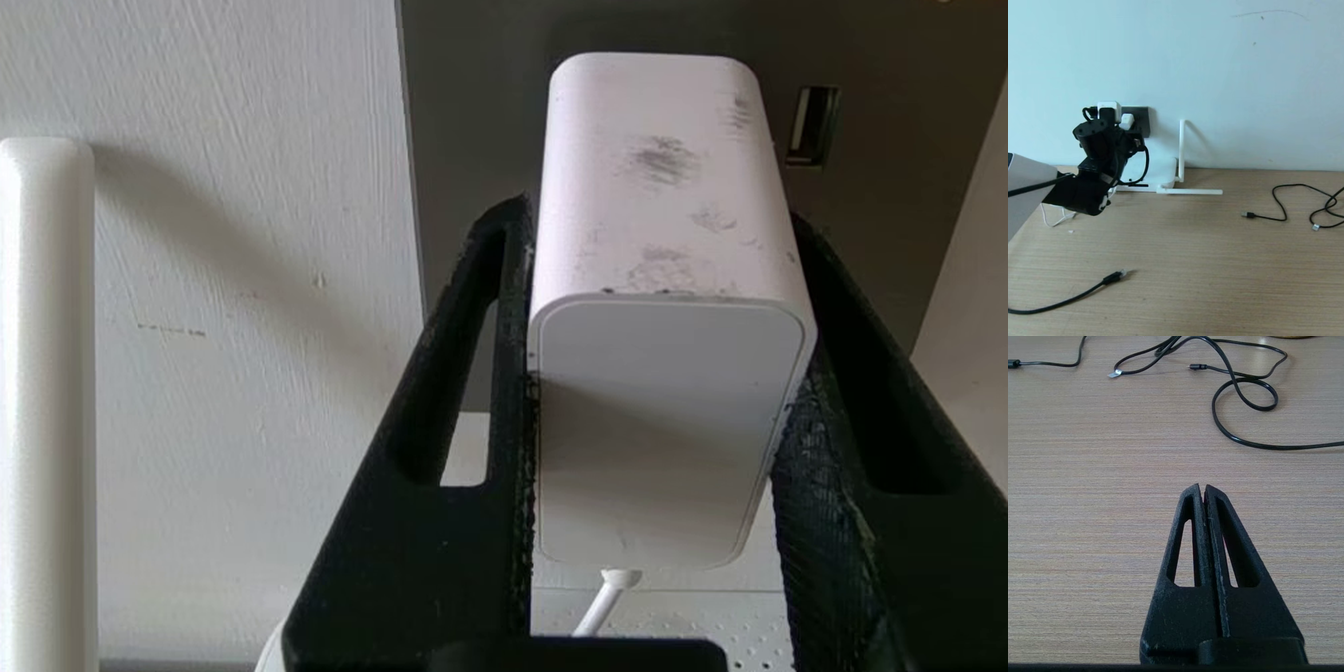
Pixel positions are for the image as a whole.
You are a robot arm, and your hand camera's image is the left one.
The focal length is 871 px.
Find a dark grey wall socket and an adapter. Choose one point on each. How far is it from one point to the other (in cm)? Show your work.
Dark grey wall socket: at (913, 145), depth ≈ 13.1 cm
Adapter: at (666, 305), depth ≈ 9.0 cm
Gap across the image ≈ 4.8 cm
Depth gap = 13.1 − 9.0 = 4.1 cm
Total distance = √(gap across the image² + depth gap²) = √(4.8² + 4.1²) = 6.3 cm
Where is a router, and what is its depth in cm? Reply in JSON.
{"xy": [758, 657], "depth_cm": 20.2}
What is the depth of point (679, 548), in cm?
12.0
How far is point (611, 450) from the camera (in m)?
0.106
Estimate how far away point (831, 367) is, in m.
0.102
